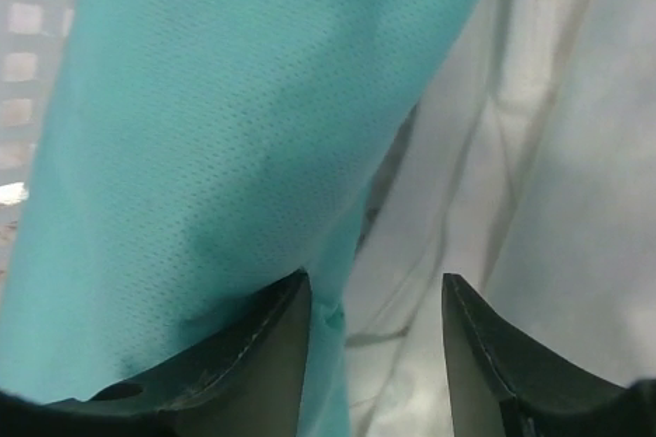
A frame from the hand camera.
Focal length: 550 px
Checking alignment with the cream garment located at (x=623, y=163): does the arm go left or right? right
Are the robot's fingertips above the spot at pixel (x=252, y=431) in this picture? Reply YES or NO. YES
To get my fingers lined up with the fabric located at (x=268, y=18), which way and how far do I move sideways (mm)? left by 17 millimeters
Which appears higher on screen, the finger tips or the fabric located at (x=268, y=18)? the fabric located at (x=268, y=18)
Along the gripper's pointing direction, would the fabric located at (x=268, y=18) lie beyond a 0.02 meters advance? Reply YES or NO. NO
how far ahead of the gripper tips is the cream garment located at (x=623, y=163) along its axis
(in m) 0.04 meters
